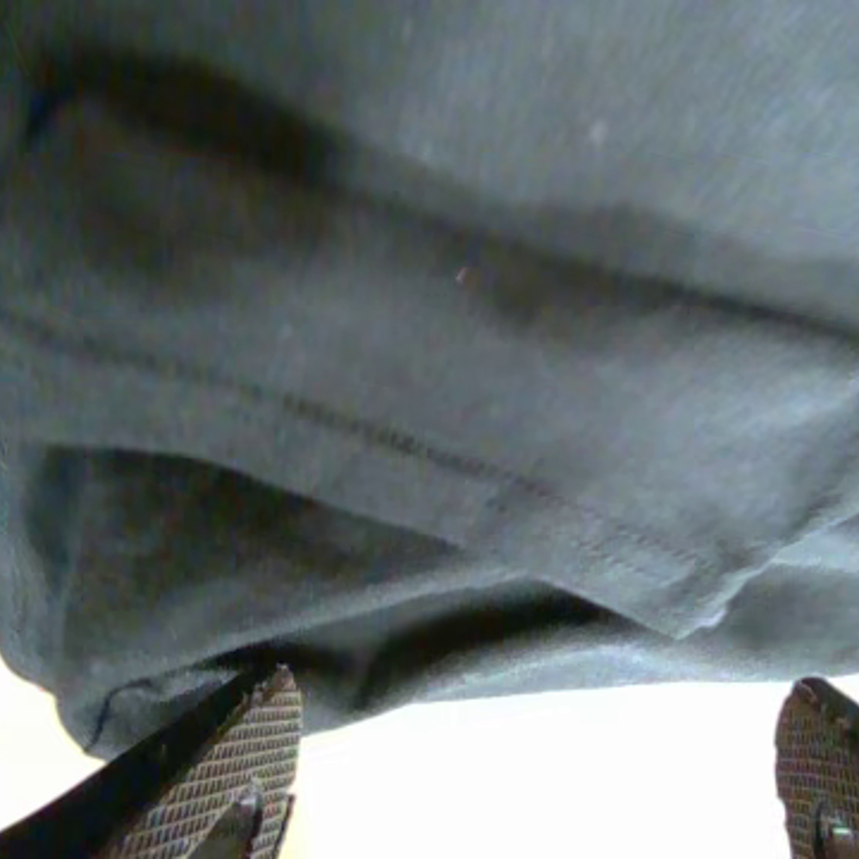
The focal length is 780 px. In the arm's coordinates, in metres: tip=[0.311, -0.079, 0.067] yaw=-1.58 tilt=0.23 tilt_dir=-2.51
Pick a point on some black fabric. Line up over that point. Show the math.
Black fabric: pixel (623, 273)
Going straight down, the gripper lands at: (489, 371)
Gap right in the picture ≈ 0.027 m
Gap up in the picture ≈ 0.020 m
Picture right, in the arm's axes = (cos(yaw), sin(yaw)) = (cos(-1.58), sin(-1.58)) = (-0.009, -1.000)
Picture up, in the arm's axes = (-sin(yaw), cos(yaw)) = (1.000, -0.009)
Move = gap right · picture right + gap up · picture up = 0.027 · (-0.009, -1.000) + 0.020 · (1.000, -0.009) = (0.020, -0.027) m
Target = tip + move = (0.311, -0.079) + (0.020, -0.027) = (0.331, -0.106) m
Length of the move = √(0.020² + (-0.027)²) = 0.034 m
Lined up before moving (within 0.02 m)? 0.034 ≥ 0.02, so no
